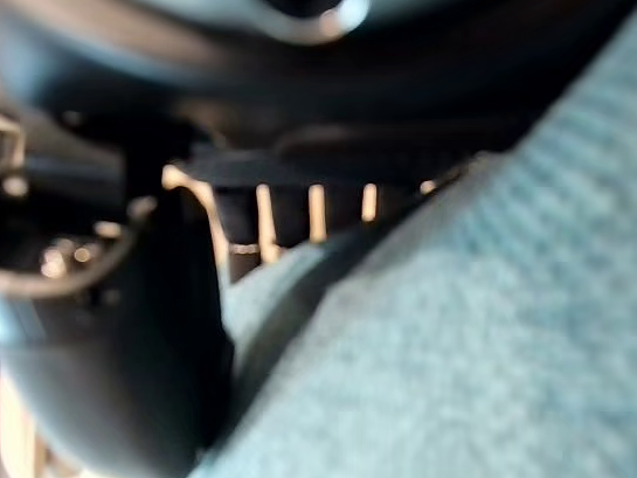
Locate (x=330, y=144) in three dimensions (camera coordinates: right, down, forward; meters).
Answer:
(0.002, -0.016, 0.059)

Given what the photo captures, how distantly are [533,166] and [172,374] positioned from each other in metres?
0.068

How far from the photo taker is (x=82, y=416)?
0.058 metres

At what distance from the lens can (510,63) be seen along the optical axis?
4.6 centimetres

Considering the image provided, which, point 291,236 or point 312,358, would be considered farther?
point 291,236

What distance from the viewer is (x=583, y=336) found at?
0.138 ft

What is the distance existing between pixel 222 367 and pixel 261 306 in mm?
19

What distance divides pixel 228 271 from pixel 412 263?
8.4 centimetres

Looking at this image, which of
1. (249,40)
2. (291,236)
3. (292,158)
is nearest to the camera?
(249,40)

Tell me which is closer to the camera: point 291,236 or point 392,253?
point 392,253

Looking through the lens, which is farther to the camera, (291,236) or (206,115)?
(291,236)

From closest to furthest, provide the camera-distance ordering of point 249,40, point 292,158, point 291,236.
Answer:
point 249,40
point 292,158
point 291,236

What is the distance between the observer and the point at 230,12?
0.041 metres

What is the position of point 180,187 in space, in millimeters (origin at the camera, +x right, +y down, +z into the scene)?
(-24, -9, 62)

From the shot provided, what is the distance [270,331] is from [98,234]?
3.8 cm

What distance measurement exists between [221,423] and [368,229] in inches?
2.05

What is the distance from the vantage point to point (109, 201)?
55mm

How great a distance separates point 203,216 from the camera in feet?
0.218

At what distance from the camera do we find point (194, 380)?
6.6 cm

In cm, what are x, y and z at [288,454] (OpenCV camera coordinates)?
(-0.5, 3.8, 6.2)

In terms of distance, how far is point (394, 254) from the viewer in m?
0.062

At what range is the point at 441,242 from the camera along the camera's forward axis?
0.059m
